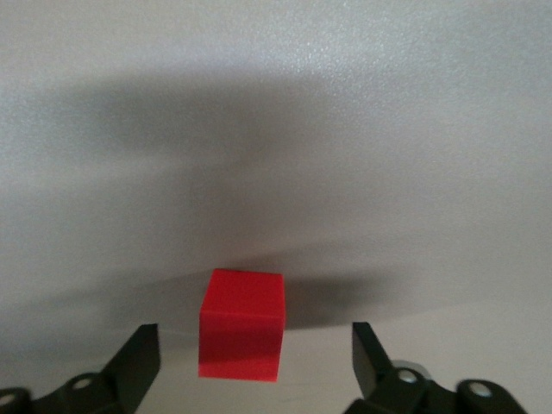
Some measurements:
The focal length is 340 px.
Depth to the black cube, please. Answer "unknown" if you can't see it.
unknown
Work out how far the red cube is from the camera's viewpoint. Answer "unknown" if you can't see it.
About 13.9 cm.
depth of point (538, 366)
About 18.9 cm.
